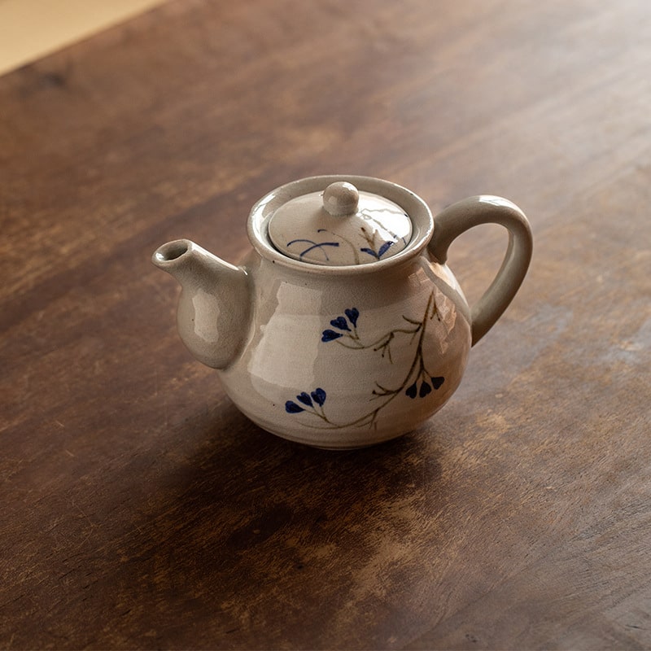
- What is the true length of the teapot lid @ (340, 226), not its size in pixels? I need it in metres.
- about 0.066 m
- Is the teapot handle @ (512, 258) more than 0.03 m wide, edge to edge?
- yes
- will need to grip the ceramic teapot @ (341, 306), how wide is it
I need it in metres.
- about 0.164 m
